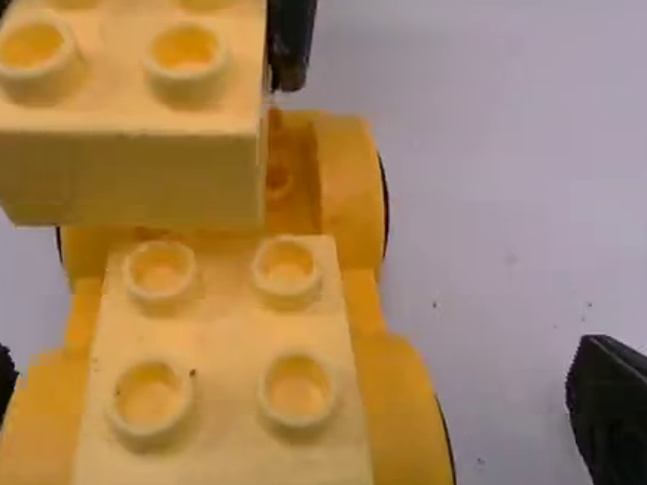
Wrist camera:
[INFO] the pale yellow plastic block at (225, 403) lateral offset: left: 0.8 centimetres
